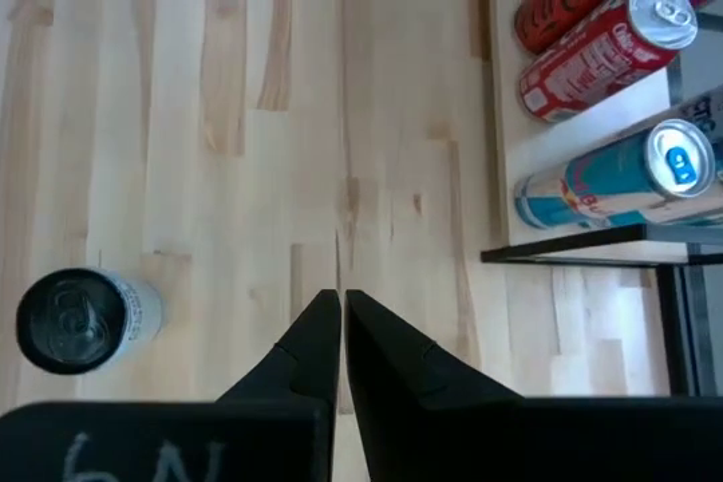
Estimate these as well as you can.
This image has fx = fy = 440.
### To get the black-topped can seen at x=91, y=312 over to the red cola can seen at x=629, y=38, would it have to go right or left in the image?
Right

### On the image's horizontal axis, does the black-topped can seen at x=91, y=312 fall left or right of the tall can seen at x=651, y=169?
Left

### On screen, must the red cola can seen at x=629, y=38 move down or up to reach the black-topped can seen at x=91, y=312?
Down

